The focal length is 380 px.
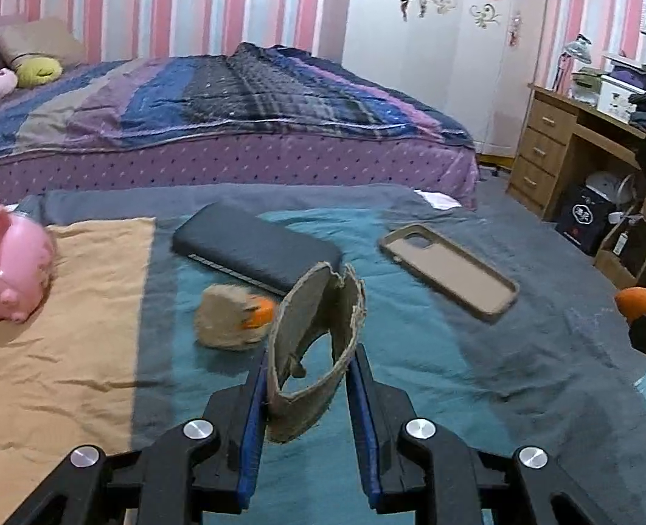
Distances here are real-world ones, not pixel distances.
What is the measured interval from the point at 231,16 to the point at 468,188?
2184mm

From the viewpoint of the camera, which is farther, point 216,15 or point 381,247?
point 216,15

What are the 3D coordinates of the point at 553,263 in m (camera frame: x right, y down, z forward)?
(1.073, -0.001, 1.517)

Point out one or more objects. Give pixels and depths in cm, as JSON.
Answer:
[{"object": "pink piggy bank", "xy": [10, 263], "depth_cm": 21.3}, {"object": "crumpled scrap", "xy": [229, 317], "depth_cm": 24.5}, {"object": "tan phone case", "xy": [449, 269], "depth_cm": 37.1}, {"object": "black case", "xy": [255, 249], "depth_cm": 33.7}]

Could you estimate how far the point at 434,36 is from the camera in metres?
2.04

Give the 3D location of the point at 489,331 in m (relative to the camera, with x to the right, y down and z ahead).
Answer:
(0.147, 0.060, 0.305)

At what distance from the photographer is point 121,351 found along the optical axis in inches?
9.33

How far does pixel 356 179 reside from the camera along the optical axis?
946 mm

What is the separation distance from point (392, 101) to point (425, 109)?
10.6cm

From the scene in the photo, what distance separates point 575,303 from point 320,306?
5.038 feet

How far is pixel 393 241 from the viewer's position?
1.335 ft

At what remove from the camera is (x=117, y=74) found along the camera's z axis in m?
1.31

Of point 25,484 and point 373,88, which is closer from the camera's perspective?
point 25,484

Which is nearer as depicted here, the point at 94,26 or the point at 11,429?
the point at 11,429

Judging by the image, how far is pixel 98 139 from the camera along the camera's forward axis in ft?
2.37

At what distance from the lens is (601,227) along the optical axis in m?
1.58

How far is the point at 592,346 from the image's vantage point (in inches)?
11.65

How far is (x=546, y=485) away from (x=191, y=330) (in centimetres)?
25.8
